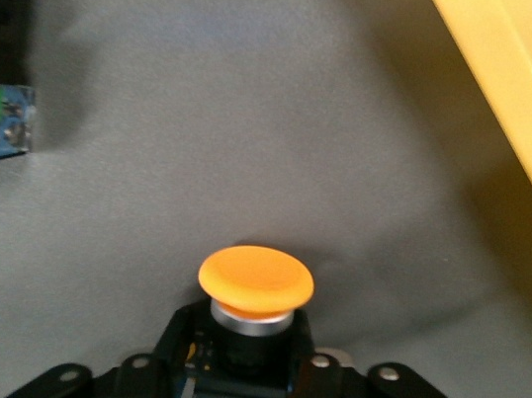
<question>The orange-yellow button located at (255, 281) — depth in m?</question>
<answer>Depth: 0.128 metres.</answer>
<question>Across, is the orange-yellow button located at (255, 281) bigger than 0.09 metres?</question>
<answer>Nope</answer>
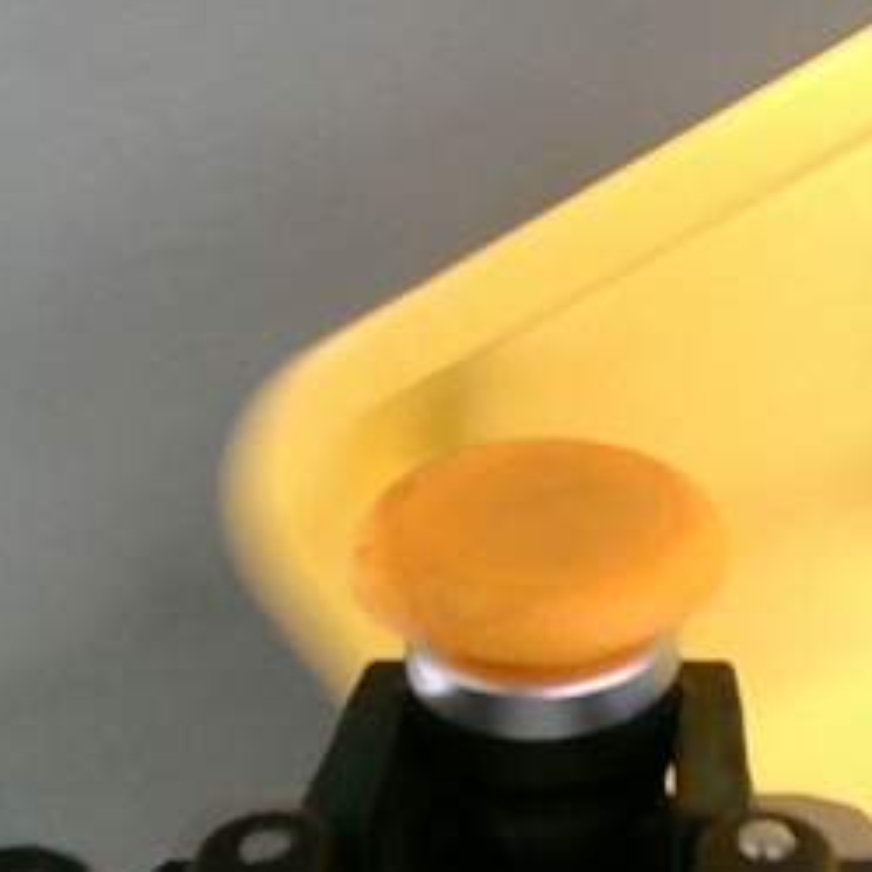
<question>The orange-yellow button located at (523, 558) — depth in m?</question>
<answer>Depth: 0.132 metres.</answer>
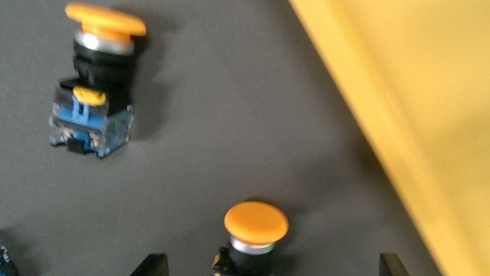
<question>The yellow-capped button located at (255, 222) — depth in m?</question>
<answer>Depth: 0.227 metres.</answer>
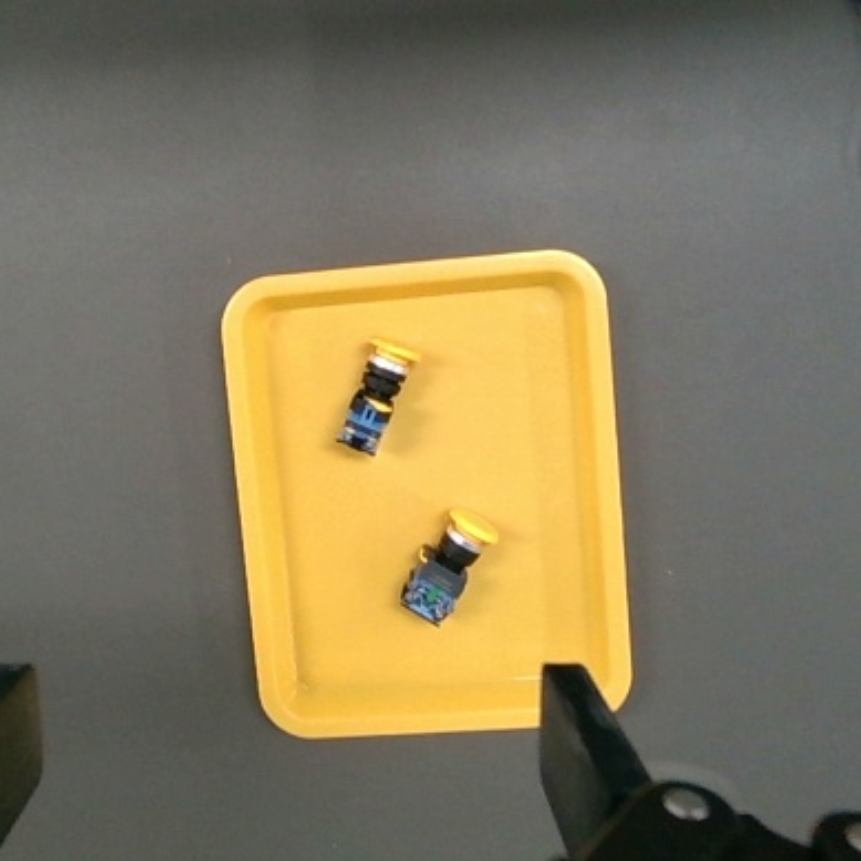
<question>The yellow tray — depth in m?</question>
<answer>Depth: 0.616 metres.</answer>
